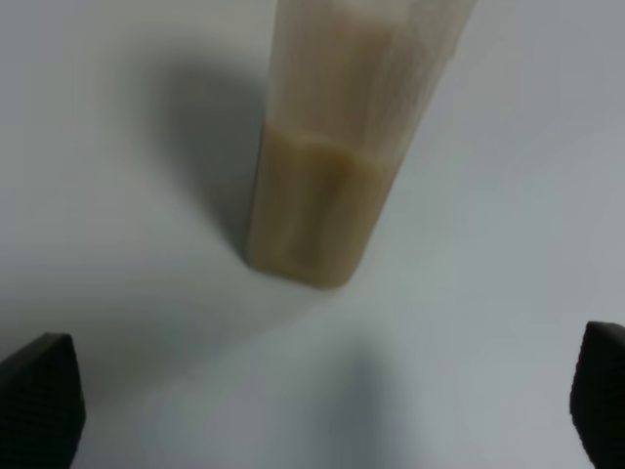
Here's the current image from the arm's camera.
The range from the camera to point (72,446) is 11.5 cm.
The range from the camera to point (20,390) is 9.6 cm.
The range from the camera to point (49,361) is 10.6 cm.
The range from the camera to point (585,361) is 11.9 cm.
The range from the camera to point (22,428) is 9.6 cm.
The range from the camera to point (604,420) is 11.2 cm.
